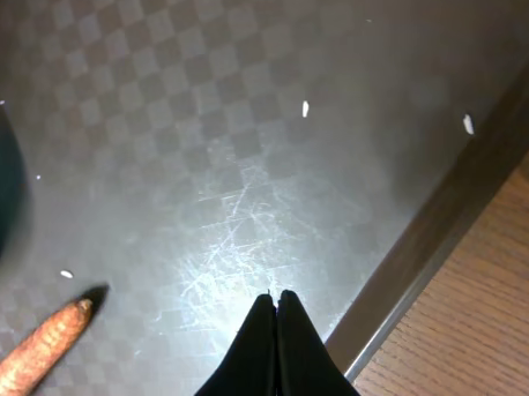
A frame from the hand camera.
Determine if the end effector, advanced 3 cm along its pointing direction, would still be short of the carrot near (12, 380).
yep
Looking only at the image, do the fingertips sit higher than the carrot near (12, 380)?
Yep.
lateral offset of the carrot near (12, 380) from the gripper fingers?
From here, 14.2 cm to the left.
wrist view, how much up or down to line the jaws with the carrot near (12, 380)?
Moving 11.1 cm down aligns it.
